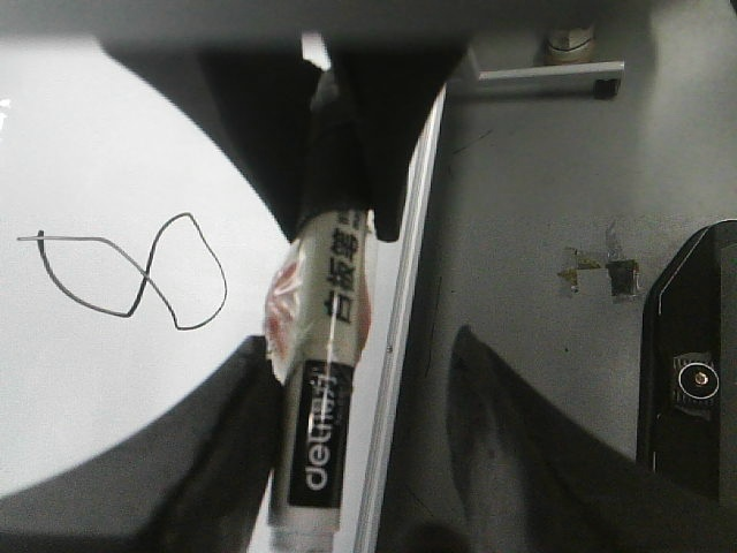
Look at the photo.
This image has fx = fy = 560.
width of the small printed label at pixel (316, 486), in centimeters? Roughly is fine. 1 cm
